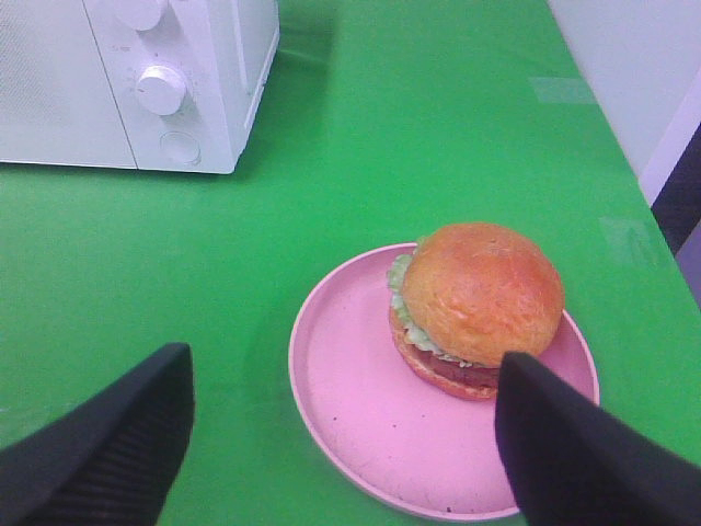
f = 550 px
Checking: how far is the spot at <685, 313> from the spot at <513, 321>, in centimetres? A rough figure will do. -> 21 cm
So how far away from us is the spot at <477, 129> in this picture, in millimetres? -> 594 mm
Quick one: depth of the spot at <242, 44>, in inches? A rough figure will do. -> 20 in
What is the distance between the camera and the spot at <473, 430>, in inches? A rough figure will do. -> 14 in
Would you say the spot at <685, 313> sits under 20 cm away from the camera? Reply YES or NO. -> NO
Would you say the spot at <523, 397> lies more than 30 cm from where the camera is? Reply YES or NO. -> NO
